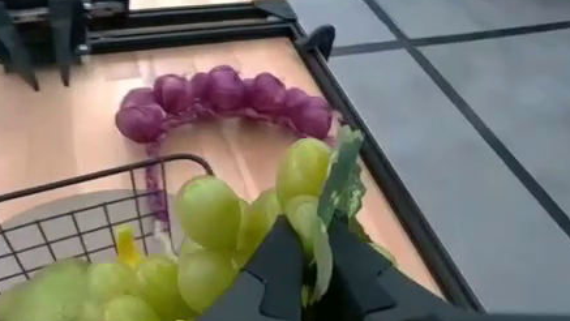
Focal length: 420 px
Question: Measure the straight-line distance from the spot at pixel [536, 243] to the spot at pixel [45, 145]. Answer in mm.
Answer: 1568

Question: Tell which is farther away: the spot at pixel [394, 279] or the spot at pixel [307, 223].
Answer: spot at pixel [307, 223]

Question: What distance separates the spot at pixel [48, 140] from the spot at pixel [408, 72]? Answer in mm.
Answer: 1779

Question: How far is the spot at pixel [568, 218] away from the spot at pixel [307, 223]? Answer in mm.
Answer: 1817

Question: Farther one, the spot at pixel [568, 218] or the spot at pixel [408, 72]?
Answer: spot at pixel [408, 72]

Question: I'd like the distance from the camera to the spot at pixel [536, 243]. Answer in mm.
Answer: 1488

